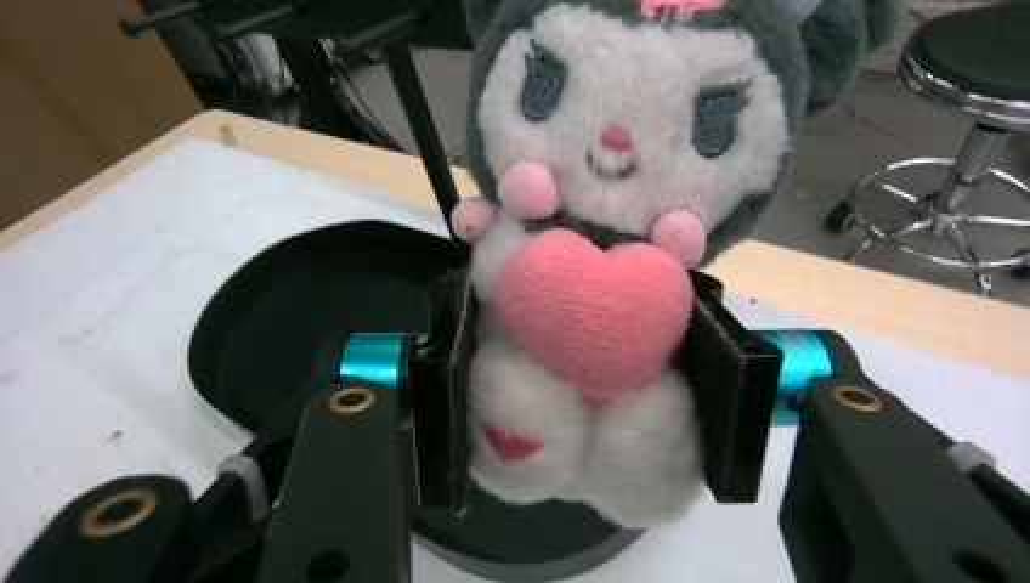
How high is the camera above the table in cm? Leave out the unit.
24.6
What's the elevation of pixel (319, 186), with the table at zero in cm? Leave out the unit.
0.0
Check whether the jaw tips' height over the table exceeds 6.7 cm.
yes
